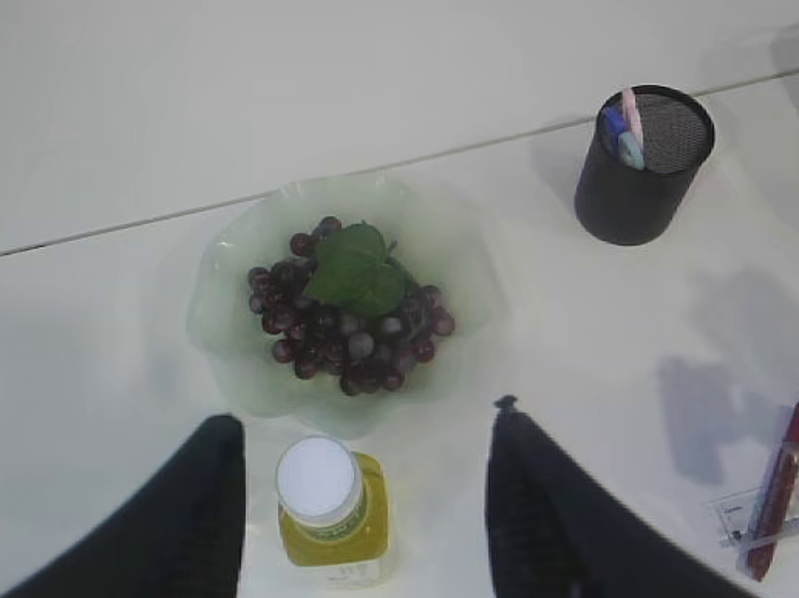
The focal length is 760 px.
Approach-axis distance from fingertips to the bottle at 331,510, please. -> roughly 187mm
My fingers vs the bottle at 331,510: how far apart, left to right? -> 13mm to the left
